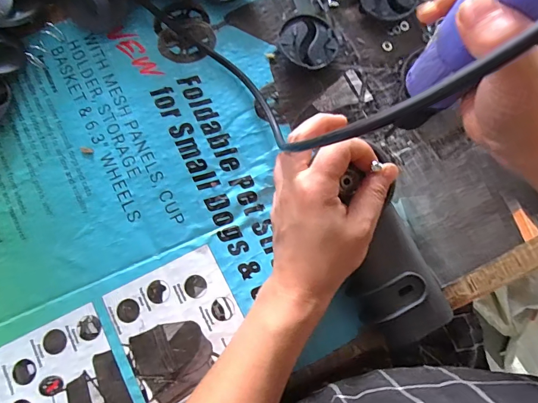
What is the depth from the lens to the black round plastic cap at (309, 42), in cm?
33.6
